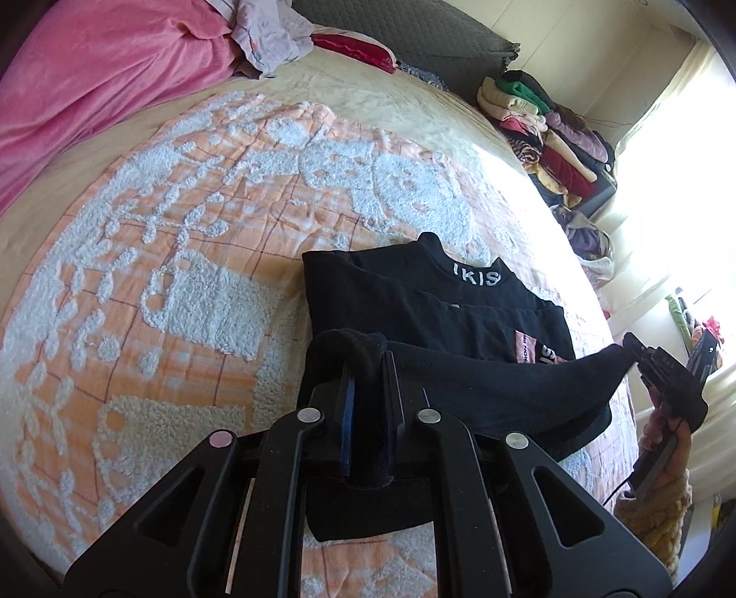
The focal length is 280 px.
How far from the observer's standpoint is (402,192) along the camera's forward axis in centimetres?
39.0

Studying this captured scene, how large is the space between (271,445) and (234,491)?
0.017 m

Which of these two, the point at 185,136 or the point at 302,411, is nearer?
the point at 302,411

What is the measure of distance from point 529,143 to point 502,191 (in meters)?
1.061

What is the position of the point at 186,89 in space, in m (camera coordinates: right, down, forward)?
(-0.340, -0.385, 0.348)

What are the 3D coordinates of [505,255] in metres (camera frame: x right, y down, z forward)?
(0.231, -0.064, 0.433)

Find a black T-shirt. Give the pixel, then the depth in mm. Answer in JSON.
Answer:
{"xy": [390, 294], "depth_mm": 227}

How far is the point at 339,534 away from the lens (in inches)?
5.28

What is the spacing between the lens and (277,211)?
268 mm

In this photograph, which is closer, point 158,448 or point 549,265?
point 158,448

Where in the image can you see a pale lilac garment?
(271,37)

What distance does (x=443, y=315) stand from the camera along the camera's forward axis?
25.0 cm

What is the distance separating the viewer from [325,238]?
0.276 m

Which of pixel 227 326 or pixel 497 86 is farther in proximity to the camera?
pixel 497 86

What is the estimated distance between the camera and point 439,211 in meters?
0.414

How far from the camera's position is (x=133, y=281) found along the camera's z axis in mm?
168

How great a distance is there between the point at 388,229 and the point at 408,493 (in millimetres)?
270

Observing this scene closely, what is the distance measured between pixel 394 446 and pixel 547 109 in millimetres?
1996

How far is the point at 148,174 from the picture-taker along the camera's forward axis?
0.730 ft

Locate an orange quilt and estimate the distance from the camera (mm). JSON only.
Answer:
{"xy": [192, 257], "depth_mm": 203}

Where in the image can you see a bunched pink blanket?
(101, 78)
